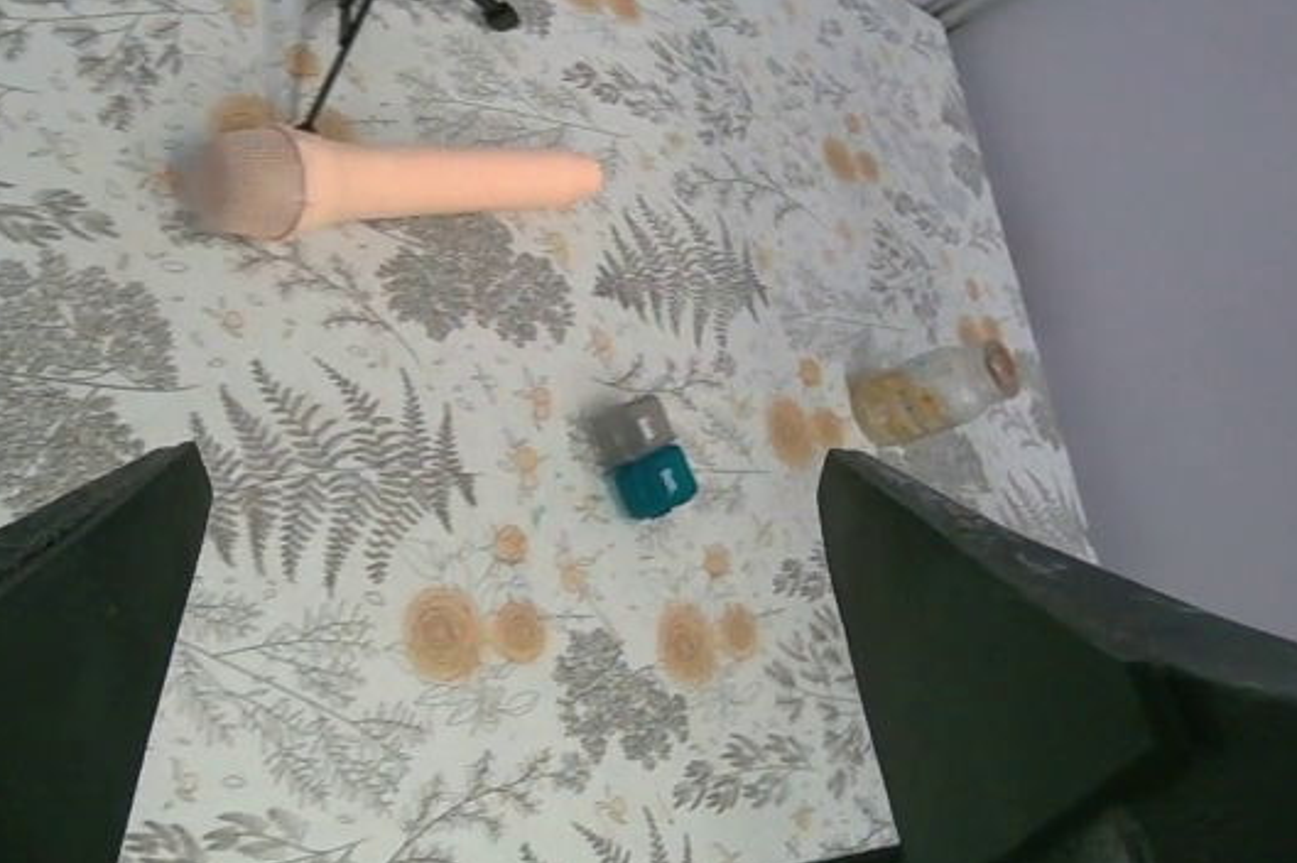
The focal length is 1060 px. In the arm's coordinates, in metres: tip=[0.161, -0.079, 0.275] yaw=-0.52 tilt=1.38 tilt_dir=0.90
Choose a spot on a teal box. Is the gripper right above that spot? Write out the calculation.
Teal box: at (658, 486)
Where the gripper would land: (17, 688)
Error right in the picture ≈ 0.274 m
Error up in the picture ≈ 0.118 m
Picture right, in the arm's axes = (cos(yaw), sin(yaw)) = (cos(-0.52), sin(-0.52)) = (0.868, -0.497)
Picture up, in the arm's axes = (-sin(yaw), cos(yaw)) = (0.497, 0.868)
Move = error right × picture right + error up × picture up = 0.274 × (0.868, -0.497) + 0.118 × (0.497, 0.868) = (0.296, -0.034) m
New position = tip + move = (0.161, -0.079) + (0.296, -0.034) = (0.457, -0.113) m
Distance to move = √(0.296² + (-0.034)²) = 0.298 m
Lined up (within 0.02 m)? 0.298 ≥ 0.02, so no
